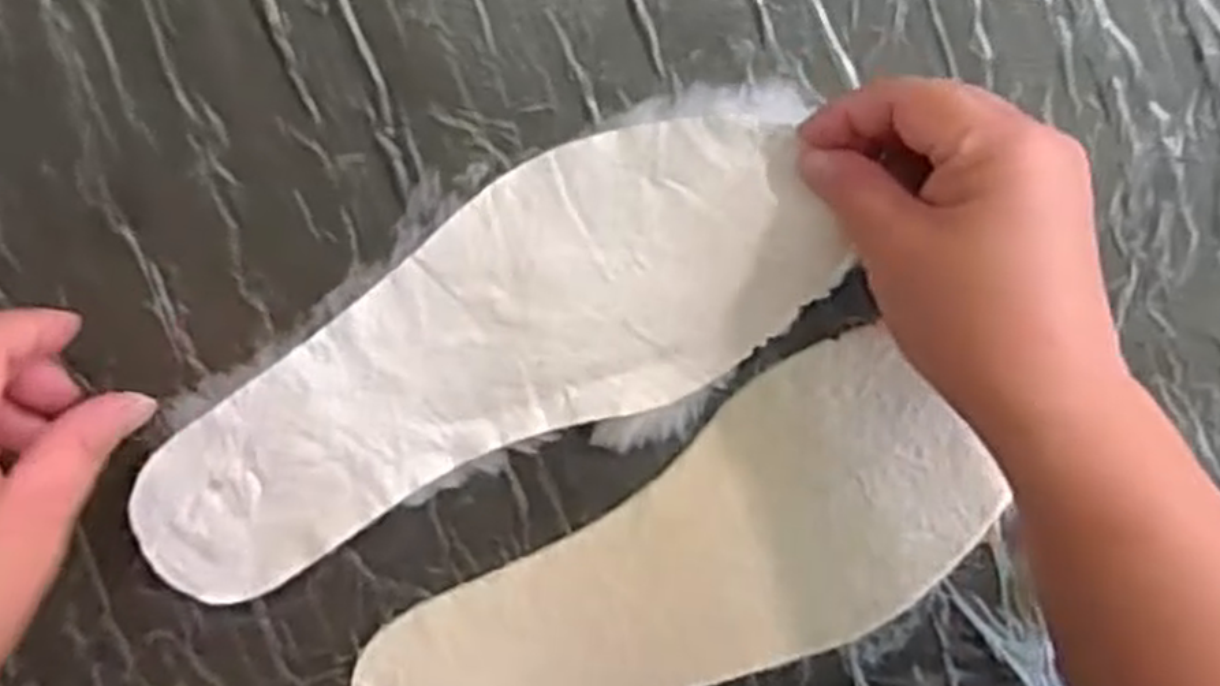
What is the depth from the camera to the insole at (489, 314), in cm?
38.9
